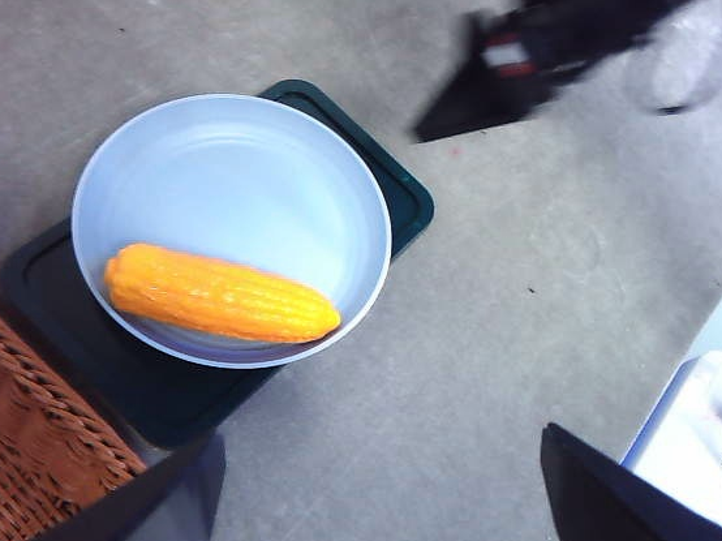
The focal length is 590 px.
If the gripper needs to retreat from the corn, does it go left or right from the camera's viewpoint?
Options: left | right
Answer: right
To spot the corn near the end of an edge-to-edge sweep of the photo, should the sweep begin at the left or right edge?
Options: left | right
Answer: right
